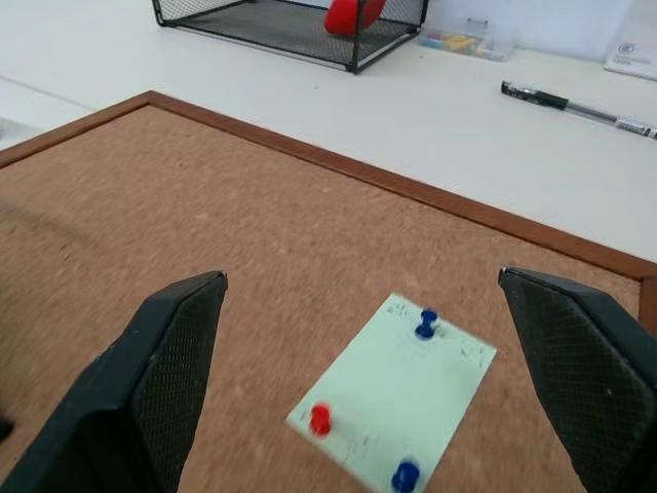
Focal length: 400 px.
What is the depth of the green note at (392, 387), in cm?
15.5
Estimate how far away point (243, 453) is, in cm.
13.5
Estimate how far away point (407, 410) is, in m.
0.147
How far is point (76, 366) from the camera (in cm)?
15.6
